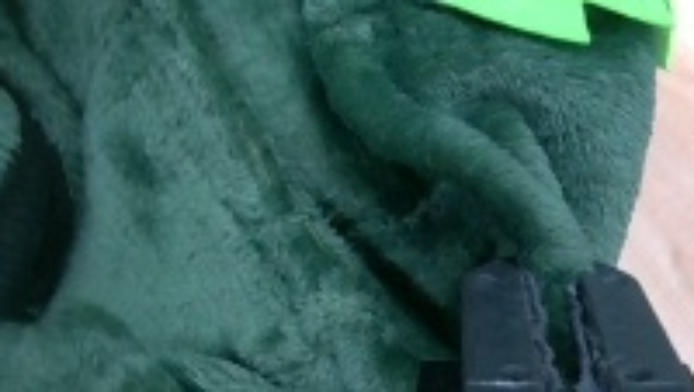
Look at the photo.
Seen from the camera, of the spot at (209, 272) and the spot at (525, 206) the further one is the spot at (209, 272).
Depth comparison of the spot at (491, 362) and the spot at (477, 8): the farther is the spot at (477, 8).
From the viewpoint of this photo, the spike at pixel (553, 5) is 10.3 cm away.
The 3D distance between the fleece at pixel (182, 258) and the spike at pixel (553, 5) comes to 6.5 cm.
